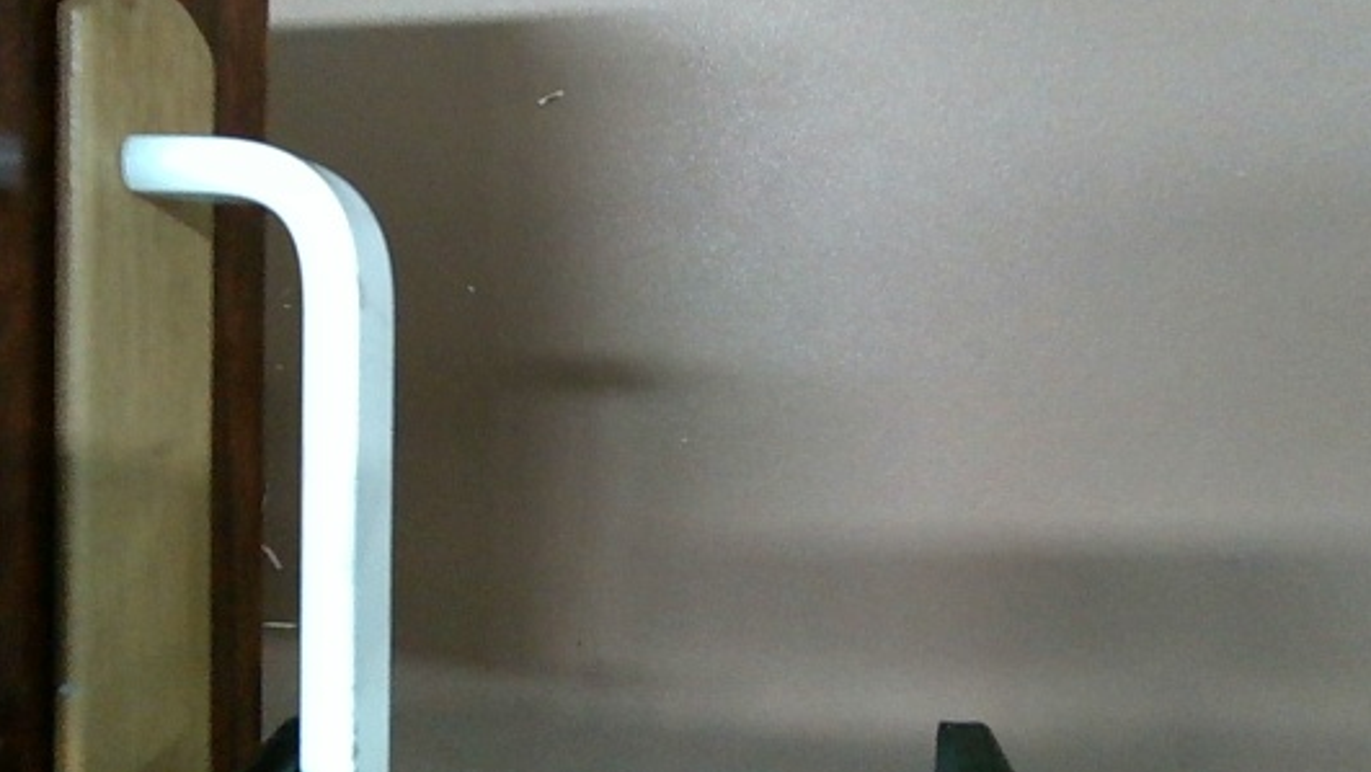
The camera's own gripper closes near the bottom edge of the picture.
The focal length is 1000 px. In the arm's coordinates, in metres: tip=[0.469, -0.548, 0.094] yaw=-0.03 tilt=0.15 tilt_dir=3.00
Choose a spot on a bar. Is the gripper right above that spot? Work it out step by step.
Bar: pixel (347, 538)
Spot straight below the gripper: (726, 574)
Gap right in the picture ≈ -0.027 m
Gap up in the picture ≈ 0.045 m
Picture right, in the arm's axes = (cos(yaw), sin(yaw)) = (cos(-0.03), sin(-0.03)) = (1.000, -0.030)
Picture up, in the arm's axes = (-sin(yaw), cos(yaw)) = (0.030, 1.000)
Move = gap right × picture right + gap up × picture up = -0.027 × (1.000, -0.030) + 0.045 × (0.030, 1.000) = (-0.026, 0.046) m
Goal = tip + move = (0.469, -0.548) + (-0.026, 0.046) = (0.443, -0.502) m
Distance to move = √((-0.026)² + 0.046²) = 0.053 m
Lined up (within 0.02 m)? 0.053 ≥ 0.02, so no
